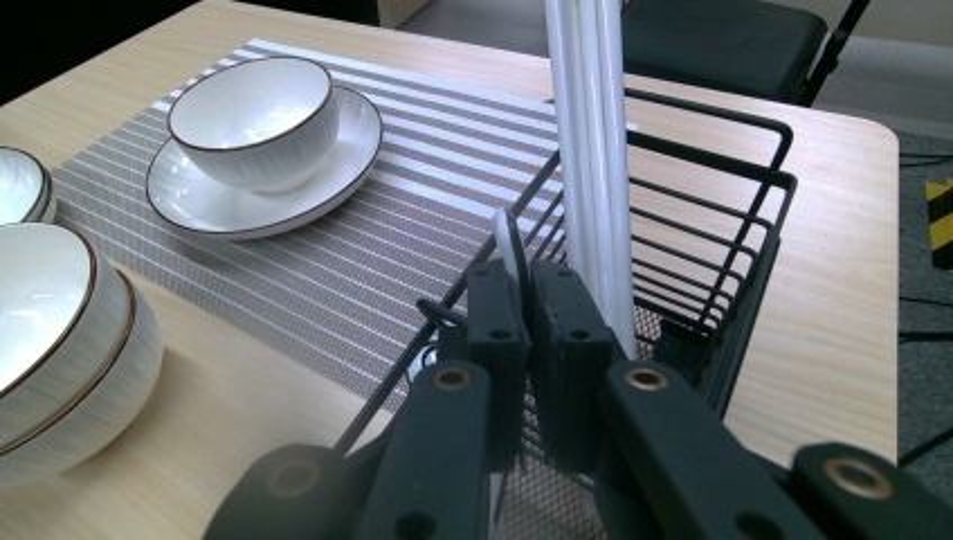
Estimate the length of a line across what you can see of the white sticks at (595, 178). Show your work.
Physical size ≈ 2.3 cm
Endpoints: (564, 180), (626, 177)
Size in pixels = sqrt((626 - 564)^2 + (180 - 177)^2) = 62 px
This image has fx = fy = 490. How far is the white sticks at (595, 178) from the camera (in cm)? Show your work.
Depth = focal length * physical size / size in pixels = 490 * 2.3 / 62 = 18.2 cm
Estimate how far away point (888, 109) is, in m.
1.404
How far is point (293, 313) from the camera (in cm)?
31.3
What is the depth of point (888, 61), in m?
1.486
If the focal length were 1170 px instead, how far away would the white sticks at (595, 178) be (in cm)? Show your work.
Depth = focal length * physical size / size in pixels = 1170 * 2.3 / 62 = 43.4 cm
